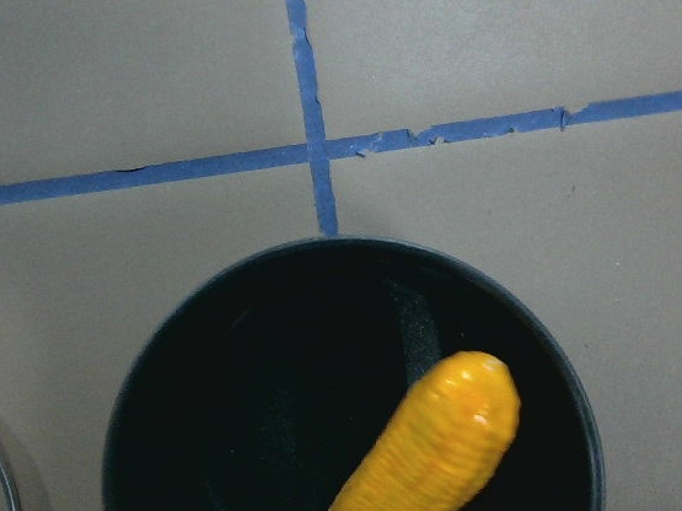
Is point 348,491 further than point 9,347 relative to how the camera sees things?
No

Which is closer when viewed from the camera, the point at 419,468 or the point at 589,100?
the point at 419,468

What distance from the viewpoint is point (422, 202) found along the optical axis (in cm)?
28.9

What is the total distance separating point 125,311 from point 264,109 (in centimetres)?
12.5

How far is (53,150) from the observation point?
29.1 centimetres

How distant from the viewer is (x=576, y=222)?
289 mm

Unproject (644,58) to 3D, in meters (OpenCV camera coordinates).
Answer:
(0.154, -0.100, 0.291)

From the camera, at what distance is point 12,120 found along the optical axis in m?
0.29

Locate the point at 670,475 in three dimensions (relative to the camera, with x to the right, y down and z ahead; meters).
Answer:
(0.163, 0.109, 0.286)

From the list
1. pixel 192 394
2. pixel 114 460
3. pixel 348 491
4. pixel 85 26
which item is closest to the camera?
pixel 114 460

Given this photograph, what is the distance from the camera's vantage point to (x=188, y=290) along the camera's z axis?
289 millimetres

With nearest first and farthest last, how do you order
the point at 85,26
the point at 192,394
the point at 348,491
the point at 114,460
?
the point at 114,460 → the point at 348,491 → the point at 192,394 → the point at 85,26

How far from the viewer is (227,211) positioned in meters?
0.29

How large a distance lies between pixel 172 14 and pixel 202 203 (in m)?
0.10

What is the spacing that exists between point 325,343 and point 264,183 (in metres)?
0.09

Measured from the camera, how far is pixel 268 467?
0.28 meters

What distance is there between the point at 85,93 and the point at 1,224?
80mm

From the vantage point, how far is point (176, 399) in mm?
263

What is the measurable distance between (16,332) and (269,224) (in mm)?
142

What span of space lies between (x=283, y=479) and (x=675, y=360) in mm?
204

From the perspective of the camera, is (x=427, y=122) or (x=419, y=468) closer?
(x=419, y=468)

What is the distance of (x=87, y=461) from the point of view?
28.6cm

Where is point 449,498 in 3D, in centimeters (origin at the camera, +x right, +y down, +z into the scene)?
(4.1, 9.1, 21.5)
